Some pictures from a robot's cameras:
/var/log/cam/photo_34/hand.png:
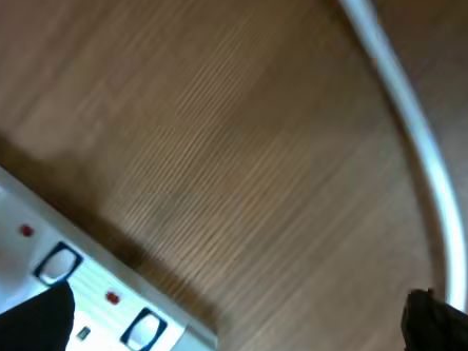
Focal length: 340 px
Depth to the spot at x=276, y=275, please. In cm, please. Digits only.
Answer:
18.8
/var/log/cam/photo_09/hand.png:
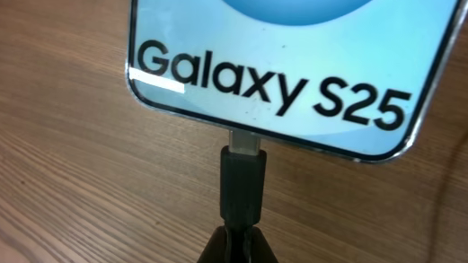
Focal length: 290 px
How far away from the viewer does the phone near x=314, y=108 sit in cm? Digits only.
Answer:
6.7
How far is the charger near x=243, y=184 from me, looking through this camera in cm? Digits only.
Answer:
8.8
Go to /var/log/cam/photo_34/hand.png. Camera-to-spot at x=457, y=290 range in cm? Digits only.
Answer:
18.5
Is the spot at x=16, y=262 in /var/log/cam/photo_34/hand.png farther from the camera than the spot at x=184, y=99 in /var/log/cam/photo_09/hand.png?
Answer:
Yes
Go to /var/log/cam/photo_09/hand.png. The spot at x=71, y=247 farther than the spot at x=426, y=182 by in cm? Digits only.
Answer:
8.2
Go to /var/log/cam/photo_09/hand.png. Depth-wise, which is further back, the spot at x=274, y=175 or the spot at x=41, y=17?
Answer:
spot at x=41, y=17
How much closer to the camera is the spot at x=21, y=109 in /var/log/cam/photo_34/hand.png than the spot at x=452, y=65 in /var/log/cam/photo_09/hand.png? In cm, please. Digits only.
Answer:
8.3
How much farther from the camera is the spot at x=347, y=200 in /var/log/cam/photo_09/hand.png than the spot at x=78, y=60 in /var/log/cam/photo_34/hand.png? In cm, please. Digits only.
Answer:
8.6
